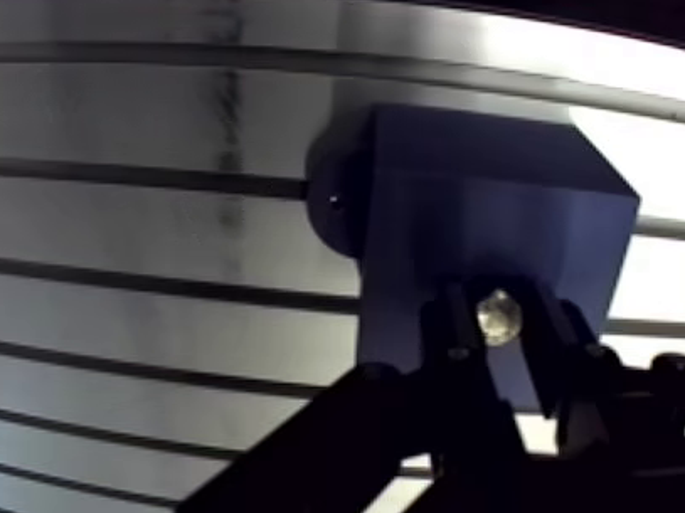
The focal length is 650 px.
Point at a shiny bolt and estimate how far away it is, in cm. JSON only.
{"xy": [499, 310], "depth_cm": 17.4}
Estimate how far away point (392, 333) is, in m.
0.189
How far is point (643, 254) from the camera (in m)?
0.257
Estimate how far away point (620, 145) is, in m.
0.235
